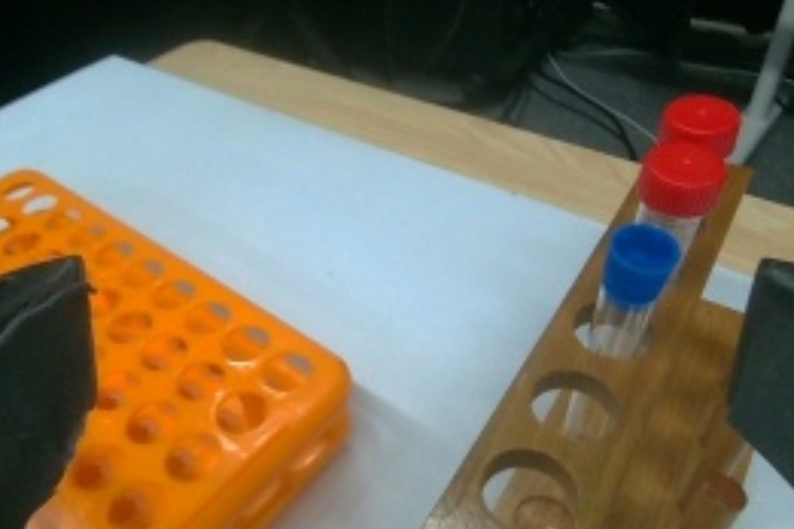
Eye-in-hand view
Width of the blue cap at (x=640, y=262) please. -> roughly 1.3 cm
What's the end-to-end length of the blue cap at (x=640, y=262)? -> I'd say 2.0 cm.
The blue cap at (x=640, y=262) — depth? -> Its depth is about 15.7 cm.
